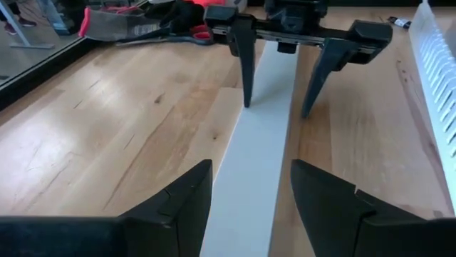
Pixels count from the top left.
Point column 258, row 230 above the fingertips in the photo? no
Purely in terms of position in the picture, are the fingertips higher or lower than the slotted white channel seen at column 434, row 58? lower
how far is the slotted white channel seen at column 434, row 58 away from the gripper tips roughly 10.9 in
